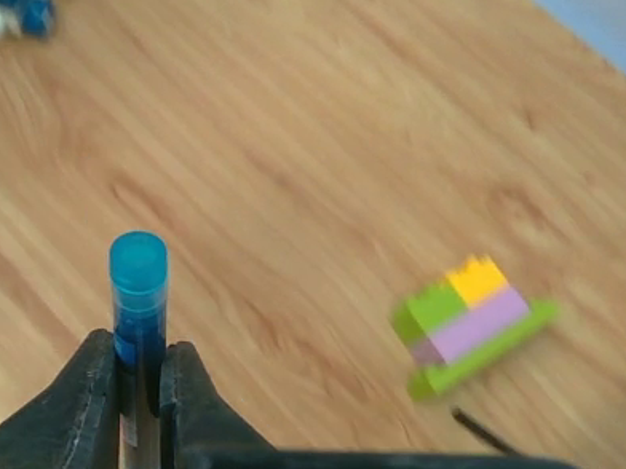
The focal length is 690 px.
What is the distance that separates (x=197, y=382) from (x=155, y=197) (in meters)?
0.34

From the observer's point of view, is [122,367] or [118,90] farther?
[118,90]

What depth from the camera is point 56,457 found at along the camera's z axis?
0.251 feet

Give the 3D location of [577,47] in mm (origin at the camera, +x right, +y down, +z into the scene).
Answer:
(192, -139, 569)

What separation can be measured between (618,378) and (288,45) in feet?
1.01

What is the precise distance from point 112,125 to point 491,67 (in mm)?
279

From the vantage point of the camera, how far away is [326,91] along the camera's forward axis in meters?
0.50

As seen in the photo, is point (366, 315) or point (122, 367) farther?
point (366, 315)

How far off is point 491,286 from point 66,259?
0.25 meters

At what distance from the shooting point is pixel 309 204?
18.06 inches

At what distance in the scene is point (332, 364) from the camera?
0.42m

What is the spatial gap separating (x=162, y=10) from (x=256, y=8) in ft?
0.23

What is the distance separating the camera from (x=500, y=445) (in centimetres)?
41.4

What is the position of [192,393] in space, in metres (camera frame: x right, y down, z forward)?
(-0.019, 0.025, 0.105)

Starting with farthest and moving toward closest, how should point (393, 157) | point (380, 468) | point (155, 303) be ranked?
1. point (393, 157)
2. point (155, 303)
3. point (380, 468)

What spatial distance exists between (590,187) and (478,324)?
0.16 metres

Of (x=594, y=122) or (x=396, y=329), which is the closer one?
(x=396, y=329)

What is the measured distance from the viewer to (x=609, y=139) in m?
0.54

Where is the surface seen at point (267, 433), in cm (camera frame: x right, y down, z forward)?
(-2.6, 11.4, 39.2)

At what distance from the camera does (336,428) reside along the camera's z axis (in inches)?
15.92

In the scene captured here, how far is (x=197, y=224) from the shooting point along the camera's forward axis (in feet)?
1.42

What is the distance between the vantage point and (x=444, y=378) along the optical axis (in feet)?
1.31

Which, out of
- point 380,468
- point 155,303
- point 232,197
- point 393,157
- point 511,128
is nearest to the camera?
point 380,468
